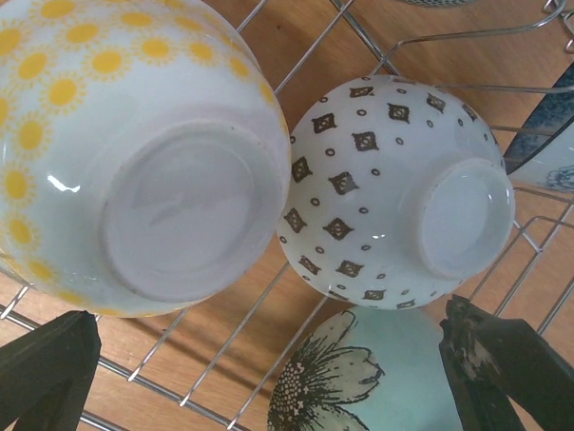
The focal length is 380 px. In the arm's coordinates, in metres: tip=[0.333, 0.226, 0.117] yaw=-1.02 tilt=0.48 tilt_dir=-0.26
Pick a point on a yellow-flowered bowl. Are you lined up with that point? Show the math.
Yellow-flowered bowl: pixel (127, 168)
Spot straight below the gripper: (197, 239)
Error right in the picture ≈ -0.032 m
Error up in the picture ≈ 0.042 m
Picture right, in the arm's axes = (cos(yaw), sin(yaw)) = (cos(-1.02), sin(-1.02)) = (0.523, -0.852)
Picture up, in the arm's axes = (-sin(yaw), cos(yaw)) = (0.852, 0.523)
Move = error right × picture right + error up × picture up = -0.032 × (0.523, -0.852) + 0.042 × (0.852, 0.523) = (0.019, 0.049) m
Goal = tip + move = (0.333, 0.226) + (0.019, 0.049) = (0.352, 0.275) m
Length of the move = √(0.019² + 0.049²) = 0.053 m
Lined up (within 0.02 m)? 0.053 ≥ 0.02, so no
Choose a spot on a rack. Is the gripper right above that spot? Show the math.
Rack: pixel (560, 221)
Spot straight below the gripper: (197, 239)
Error right in the picture ≈ 0.282 m
Error up in the picture ≈ -0.008 m (measured parallel to the ground, though from here the point appears above the landing spot)
Picture right, in the arm's axes = (cos(yaw), sin(yaw)) = (cos(-1.02), sin(-1.02)) = (0.523, -0.852)
Picture up, in the arm's axes = (-sin(yaw), cos(yaw)) = (0.852, 0.523)
Move = error right × picture right + error up × picture up = 0.282 × (0.523, -0.852) + (-0.008) × (0.852, 0.523) = (0.141, -0.244) m
Goal = tip + move = (0.333, 0.226) + (0.141, -0.244) = (0.474, -0.018) m
Length of the move = √(0.141² + (-0.244)²) = 0.282 m
Lined up (within 0.02 m)? 0.282 ≥ 0.02, so no
